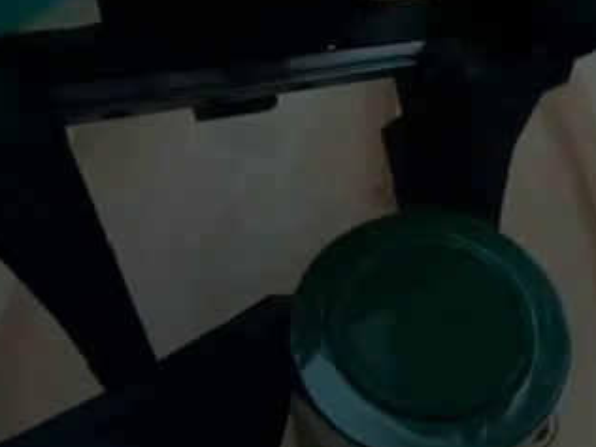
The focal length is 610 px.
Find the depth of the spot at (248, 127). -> 0.280 metres
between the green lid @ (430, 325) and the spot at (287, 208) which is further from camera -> the spot at (287, 208)
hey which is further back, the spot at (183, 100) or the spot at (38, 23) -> the spot at (38, 23)
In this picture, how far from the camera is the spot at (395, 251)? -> 0.104 metres
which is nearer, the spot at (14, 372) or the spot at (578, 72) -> the spot at (14, 372)
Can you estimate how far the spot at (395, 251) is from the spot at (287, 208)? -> 0.148 metres
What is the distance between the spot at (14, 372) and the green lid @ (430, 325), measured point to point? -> 0.170 metres
